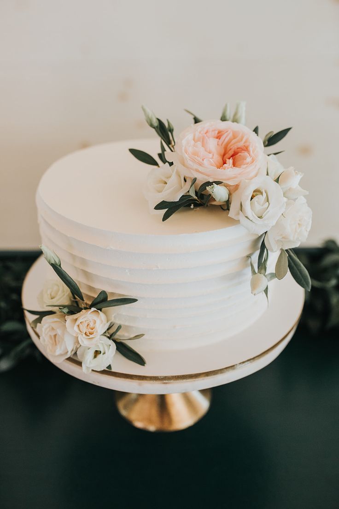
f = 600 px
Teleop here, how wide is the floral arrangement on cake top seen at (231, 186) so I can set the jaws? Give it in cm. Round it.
about 15 centimetres

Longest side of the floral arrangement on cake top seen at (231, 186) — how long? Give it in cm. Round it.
about 23 centimetres

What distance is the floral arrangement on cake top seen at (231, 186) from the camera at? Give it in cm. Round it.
about 58 centimetres

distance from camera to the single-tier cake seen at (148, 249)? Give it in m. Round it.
about 0.56 metres

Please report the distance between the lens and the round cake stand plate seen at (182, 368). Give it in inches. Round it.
about 24 inches

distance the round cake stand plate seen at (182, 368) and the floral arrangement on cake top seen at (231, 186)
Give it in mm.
about 190 millimetres

